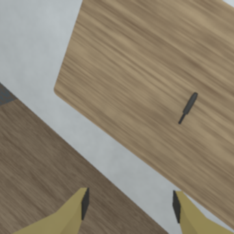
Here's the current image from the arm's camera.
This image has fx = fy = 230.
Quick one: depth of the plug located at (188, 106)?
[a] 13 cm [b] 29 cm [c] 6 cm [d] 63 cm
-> b
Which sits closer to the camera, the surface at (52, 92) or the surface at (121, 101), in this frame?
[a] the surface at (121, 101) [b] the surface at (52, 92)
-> a
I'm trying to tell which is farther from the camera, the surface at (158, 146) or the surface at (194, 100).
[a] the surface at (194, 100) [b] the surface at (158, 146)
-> b
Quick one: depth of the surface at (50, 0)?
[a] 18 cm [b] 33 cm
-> b
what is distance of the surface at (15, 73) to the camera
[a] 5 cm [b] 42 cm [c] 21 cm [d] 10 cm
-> b
